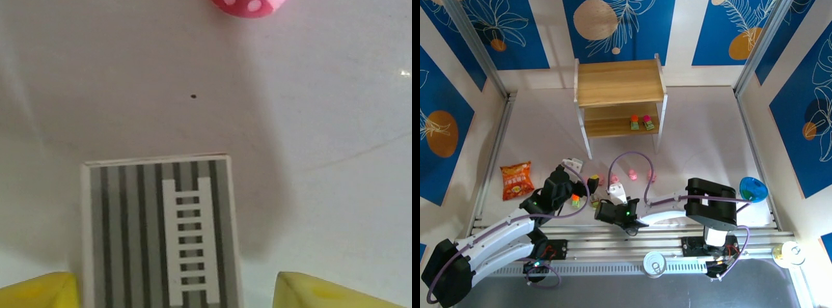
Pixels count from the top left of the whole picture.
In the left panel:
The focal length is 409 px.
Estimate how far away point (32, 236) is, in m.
0.102
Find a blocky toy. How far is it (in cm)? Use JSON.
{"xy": [162, 247], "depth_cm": 6.6}
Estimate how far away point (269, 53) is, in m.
0.112
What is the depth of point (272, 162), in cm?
10.6
